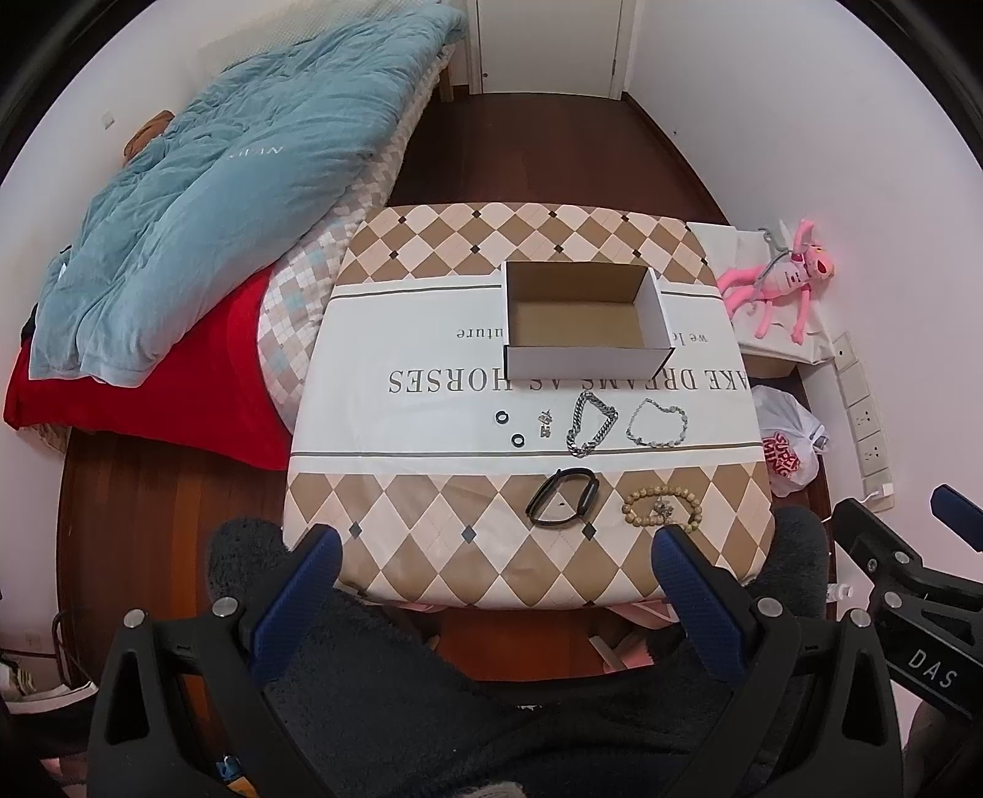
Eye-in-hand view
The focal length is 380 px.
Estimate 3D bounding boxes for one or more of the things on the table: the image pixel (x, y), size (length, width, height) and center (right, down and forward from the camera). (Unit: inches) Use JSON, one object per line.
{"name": "black bracelet", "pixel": [540, 499], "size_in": [2.8, 1.9, 1.1], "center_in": [2.8, 3.8, 14.0]}
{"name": "white cardboard box", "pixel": [585, 320], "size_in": [7.3, 5.4, 2.7], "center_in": [4.2, -3.6, 16.4]}

